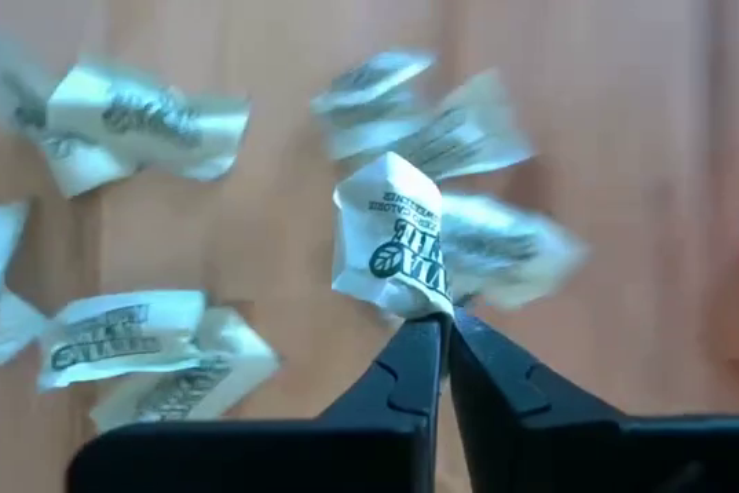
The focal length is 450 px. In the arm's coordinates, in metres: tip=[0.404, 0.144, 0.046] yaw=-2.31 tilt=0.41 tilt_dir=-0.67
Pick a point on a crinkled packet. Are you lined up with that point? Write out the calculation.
Crinkled packet: pixel (120, 333)
Going straight down, the gripper lands at: (438, 307)
Offset right in the image ≈ -0.103 m
Offset up in the image ≈ -0.009 m
Image right, in the arm's axes = (cos(yaw), sin(yaw)) = (cos(-2.31), sin(-2.31)) = (-0.674, -0.739)
Image up, in the arm's axes = (-sin(yaw), cos(yaw)) = (0.739, -0.674)
Move = offset right × image right + offset up × image up = -0.103 × (-0.674, -0.739) + (-0.009) × (0.739, -0.674) = (0.063, 0.082) m
Target = tip + move = (0.404, 0.144) + (0.063, 0.082) = (0.467, 0.226) m
Length of the move = √(0.063² + 0.082²) = 0.103 m
Lined up (within 0.02 m)? 0.103 ≥ 0.02, so no
